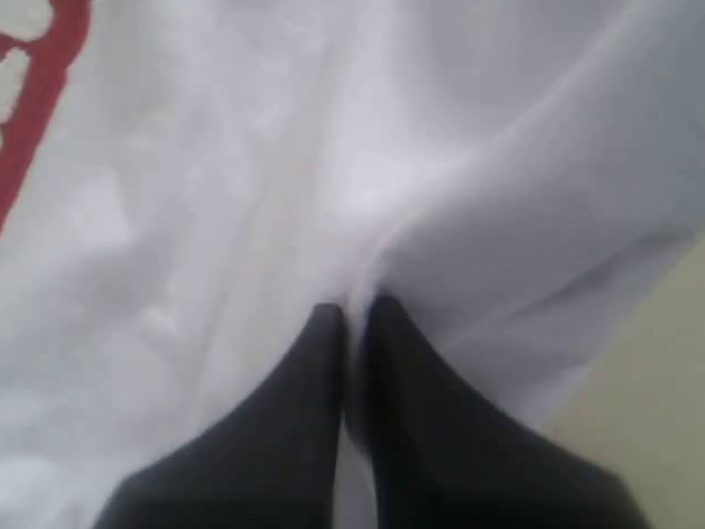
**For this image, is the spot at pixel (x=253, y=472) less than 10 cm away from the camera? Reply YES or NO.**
YES

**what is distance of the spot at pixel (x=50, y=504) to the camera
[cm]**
About 21.0 cm

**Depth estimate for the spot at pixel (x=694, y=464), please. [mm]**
About 184 mm

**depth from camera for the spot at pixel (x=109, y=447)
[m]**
About 0.205 m

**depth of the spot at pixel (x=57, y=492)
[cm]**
About 20.9 cm

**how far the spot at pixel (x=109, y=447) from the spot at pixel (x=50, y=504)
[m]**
About 0.032 m

